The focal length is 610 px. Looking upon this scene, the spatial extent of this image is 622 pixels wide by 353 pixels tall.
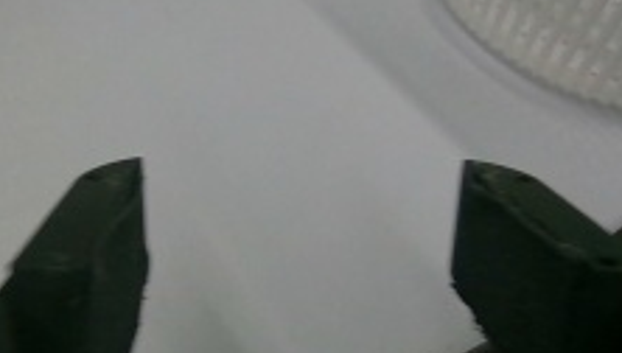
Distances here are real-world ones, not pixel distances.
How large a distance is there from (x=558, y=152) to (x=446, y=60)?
53 millimetres

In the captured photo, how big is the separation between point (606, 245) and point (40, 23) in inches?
8.20

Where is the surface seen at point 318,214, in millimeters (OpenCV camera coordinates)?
(2, 11, 183)

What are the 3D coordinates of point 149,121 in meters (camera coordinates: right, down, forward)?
(-0.053, -0.018, 0.197)

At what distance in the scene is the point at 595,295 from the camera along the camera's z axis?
7.3 cm

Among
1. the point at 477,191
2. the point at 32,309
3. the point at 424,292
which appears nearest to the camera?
the point at 32,309

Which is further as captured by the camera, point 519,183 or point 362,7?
point 362,7

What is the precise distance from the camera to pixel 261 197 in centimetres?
18.4

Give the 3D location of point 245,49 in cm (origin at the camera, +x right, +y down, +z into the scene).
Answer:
(-2.5, -4.8, 22.5)

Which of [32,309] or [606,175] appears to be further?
[606,175]

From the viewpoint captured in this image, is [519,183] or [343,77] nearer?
[519,183]

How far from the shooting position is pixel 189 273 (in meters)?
0.165

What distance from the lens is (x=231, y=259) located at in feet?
0.555

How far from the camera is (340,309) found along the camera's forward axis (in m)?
0.165

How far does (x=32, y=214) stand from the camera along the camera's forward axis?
6.64 inches

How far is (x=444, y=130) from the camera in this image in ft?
0.695

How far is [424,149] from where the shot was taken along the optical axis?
0.205m

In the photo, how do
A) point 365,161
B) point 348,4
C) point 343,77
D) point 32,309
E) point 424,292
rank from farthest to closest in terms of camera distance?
point 348,4 → point 343,77 → point 365,161 → point 424,292 → point 32,309

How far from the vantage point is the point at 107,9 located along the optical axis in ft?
0.751

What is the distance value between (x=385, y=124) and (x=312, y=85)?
0.097 feet

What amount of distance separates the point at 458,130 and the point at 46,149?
136mm

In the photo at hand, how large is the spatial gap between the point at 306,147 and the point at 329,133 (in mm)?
10
